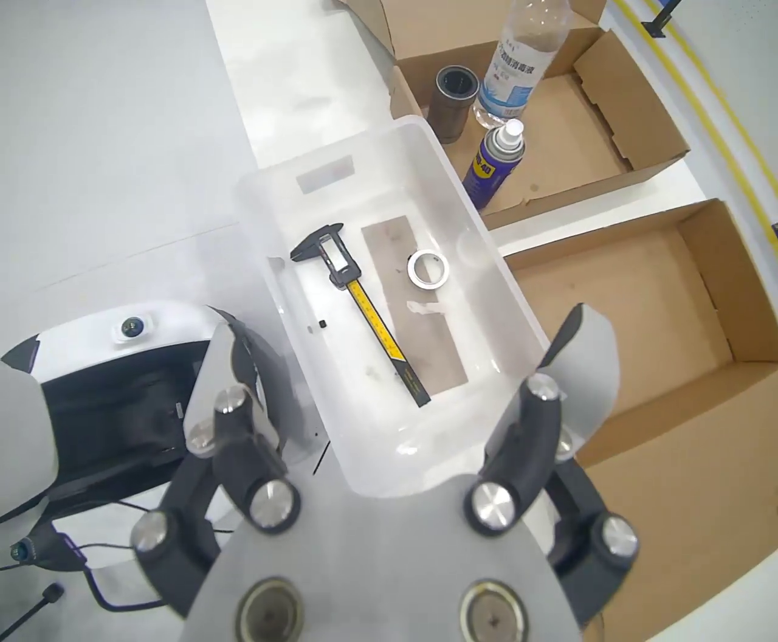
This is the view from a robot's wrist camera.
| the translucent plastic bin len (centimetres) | 29.2 |
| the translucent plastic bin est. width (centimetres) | 19.7 |
